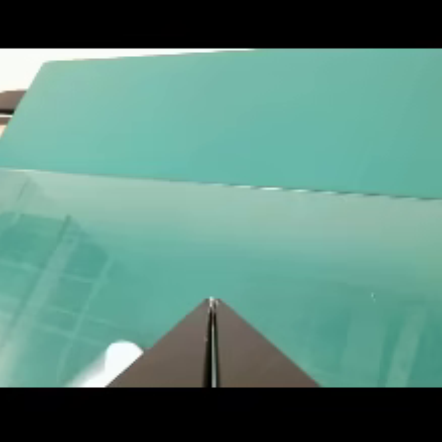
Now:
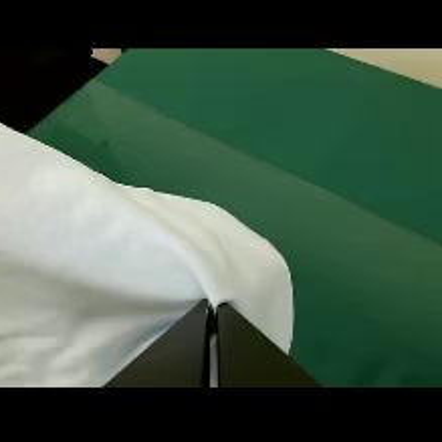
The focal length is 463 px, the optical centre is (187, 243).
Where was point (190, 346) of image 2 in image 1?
on the gripper
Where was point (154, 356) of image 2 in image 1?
on the gripper
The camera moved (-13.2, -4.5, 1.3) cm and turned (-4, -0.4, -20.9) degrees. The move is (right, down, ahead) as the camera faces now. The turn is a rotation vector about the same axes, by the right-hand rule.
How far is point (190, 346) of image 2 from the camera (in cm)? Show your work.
In image 1: it moves with the camera, so can't triangulate
Estimated depth ≈ 12.6 cm
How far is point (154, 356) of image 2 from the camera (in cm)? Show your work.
In image 1: it moves with the camera, so can't triangulate
Estimated depth ≈ 11.9 cm
